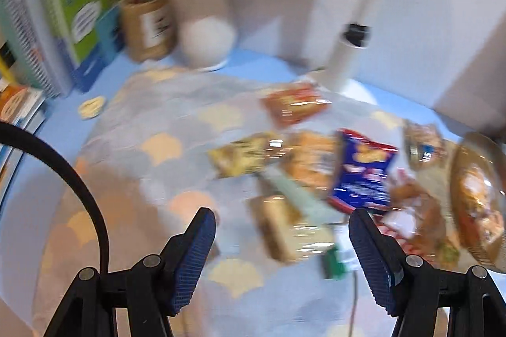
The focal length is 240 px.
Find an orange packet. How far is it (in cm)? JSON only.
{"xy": [296, 104], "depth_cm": 31.8}
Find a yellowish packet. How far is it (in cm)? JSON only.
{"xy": [241, 154], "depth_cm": 26.7}
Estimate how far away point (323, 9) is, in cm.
35.2
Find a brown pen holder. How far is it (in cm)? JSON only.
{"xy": [147, 25], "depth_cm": 32.6}
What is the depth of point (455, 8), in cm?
27.9
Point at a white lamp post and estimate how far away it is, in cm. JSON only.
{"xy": [367, 2], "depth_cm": 26.8}
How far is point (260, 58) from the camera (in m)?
0.44
